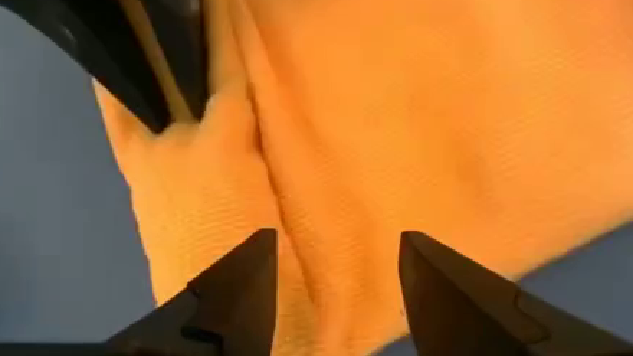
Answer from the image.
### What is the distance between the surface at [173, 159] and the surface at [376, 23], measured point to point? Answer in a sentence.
The direct distance between the surface at [173, 159] and the surface at [376, 23] works out to 8.5 centimetres.

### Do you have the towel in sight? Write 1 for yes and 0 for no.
1

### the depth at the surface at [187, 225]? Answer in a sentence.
In this image, the depth of the surface at [187, 225] is roughly 15.4 centimetres.

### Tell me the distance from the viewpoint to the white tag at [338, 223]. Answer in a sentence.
I'd need a view that shows the white tag, and this one doesn't.

